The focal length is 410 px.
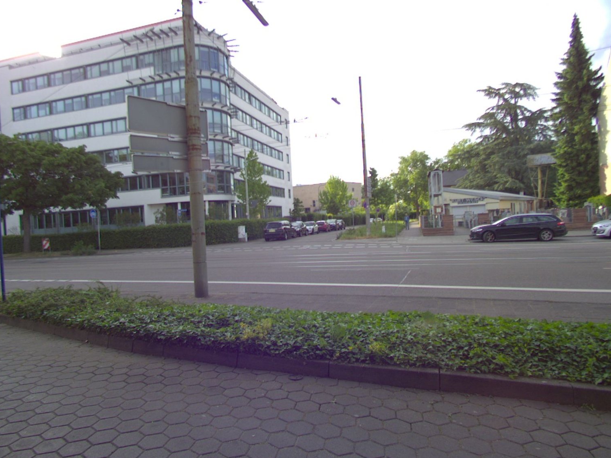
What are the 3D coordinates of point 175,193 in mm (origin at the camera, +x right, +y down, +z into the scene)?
(-14418, -3884, 44132)

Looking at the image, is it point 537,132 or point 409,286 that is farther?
point 537,132

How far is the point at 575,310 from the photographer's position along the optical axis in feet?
22.6

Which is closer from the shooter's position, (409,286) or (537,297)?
(537,297)

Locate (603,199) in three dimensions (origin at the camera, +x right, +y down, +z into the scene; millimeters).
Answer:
(24687, -2407, 35153)

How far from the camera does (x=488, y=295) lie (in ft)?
29.2

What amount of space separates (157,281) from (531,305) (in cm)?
1060

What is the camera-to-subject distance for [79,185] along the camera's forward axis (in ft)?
97.3

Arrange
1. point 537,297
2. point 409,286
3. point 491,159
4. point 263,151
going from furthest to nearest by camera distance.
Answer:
point 491,159, point 263,151, point 409,286, point 537,297

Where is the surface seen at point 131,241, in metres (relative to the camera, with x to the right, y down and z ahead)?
(-14.45, 1.03, 32.69)

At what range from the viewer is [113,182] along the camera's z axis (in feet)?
105

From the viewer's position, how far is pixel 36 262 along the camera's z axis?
26.5 meters

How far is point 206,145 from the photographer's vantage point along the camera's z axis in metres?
9.71

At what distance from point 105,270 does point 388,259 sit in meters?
12.5

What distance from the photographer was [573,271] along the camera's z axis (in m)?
11.2

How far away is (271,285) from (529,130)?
2997 inches

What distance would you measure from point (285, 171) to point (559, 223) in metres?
52.8

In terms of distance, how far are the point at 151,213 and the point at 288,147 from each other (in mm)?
36646

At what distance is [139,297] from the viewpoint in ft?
32.7

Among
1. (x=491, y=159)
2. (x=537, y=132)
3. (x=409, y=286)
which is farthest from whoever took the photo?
(x=537, y=132)

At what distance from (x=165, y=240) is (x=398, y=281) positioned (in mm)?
24973

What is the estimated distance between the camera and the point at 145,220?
41.7 metres

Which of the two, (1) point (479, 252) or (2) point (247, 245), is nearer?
(1) point (479, 252)
